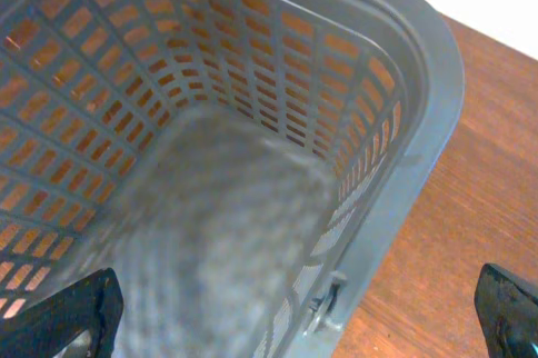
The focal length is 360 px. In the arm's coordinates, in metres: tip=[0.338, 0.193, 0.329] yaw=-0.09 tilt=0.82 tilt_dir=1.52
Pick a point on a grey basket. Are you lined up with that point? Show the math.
Grey basket: at (276, 62)
Where the gripper would land if lowered vertically: (304, 291)
Offset right in the image ≈ -0.029 m
Offset up in the image ≈ 0.190 m
Image right, in the arm's axes = (cos(yaw), sin(yaw)) = (cos(-0.09), sin(-0.09)) = (0.996, -0.090)
Image up, in the arm's axes = (-sin(yaw), cos(yaw)) = (0.090, 0.996)
Move = offset right · image right + offset up · image up = -0.029 · (0.996, -0.090) + 0.190 · (0.090, 0.996) = (-0.012, 0.192) m
New position = tip + move = (0.338, 0.193) + (-0.012, 0.192) = (0.326, 0.385) m
Distance to move = √((-0.012)² + 0.192²) = 0.192 m
Lined up (within 0.02 m)? 0.192 ≥ 0.02, so no
